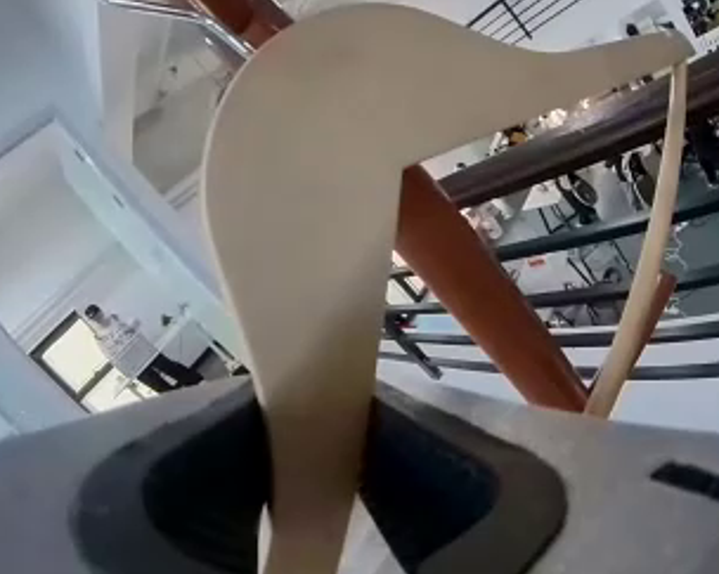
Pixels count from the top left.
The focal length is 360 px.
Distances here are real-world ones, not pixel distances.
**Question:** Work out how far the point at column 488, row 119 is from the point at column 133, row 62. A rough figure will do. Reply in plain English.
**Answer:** The point at column 488, row 119 and the point at column 133, row 62 are 1.9 meters apart.

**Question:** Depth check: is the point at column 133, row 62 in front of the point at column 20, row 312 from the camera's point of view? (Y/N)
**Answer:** Y

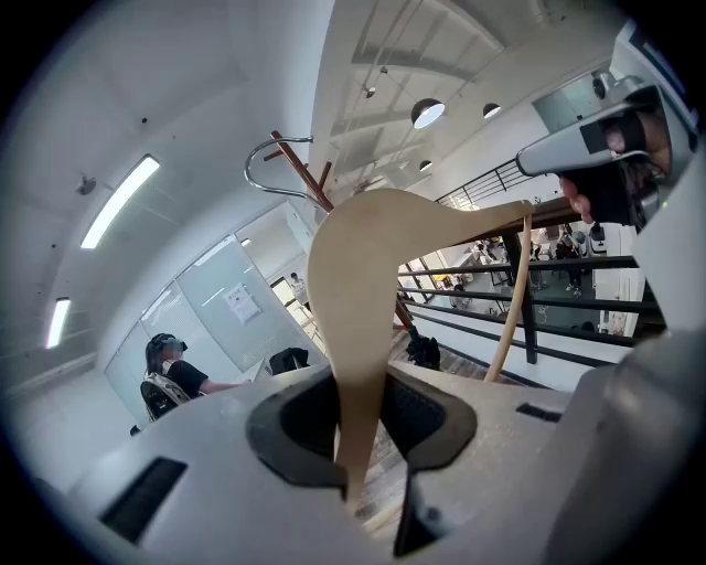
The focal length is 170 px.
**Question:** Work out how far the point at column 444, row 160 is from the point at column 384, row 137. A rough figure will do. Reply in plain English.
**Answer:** The point at column 444, row 160 and the point at column 384, row 137 are 3.5 meters apart.

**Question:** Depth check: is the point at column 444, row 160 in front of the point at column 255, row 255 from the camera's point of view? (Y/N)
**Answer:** N

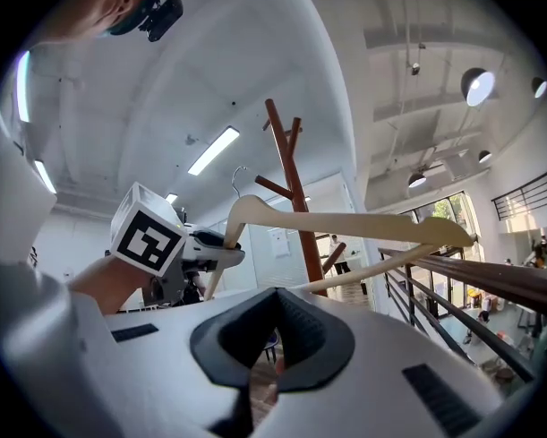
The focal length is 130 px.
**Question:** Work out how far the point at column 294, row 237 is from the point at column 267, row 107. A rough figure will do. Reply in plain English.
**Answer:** The point at column 294, row 237 and the point at column 267, row 107 are 2.1 meters apart.

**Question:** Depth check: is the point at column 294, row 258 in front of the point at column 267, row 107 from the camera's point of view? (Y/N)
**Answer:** N

